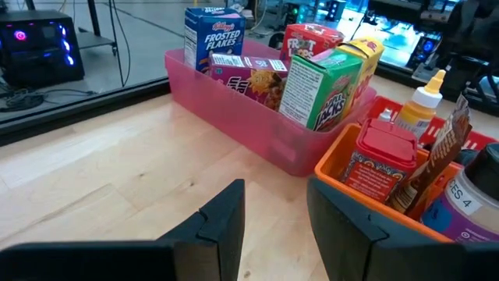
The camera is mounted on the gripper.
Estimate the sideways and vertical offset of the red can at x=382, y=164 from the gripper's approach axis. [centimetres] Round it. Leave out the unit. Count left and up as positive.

-9, -3

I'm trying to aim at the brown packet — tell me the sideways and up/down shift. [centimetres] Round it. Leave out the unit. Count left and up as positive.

-13, +0

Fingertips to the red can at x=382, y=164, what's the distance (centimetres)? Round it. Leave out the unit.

12

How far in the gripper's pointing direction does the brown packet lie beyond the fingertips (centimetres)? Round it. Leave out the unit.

7

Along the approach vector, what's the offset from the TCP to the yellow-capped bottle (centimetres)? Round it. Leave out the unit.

19

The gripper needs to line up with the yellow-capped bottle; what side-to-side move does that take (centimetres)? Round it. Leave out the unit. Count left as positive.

-18

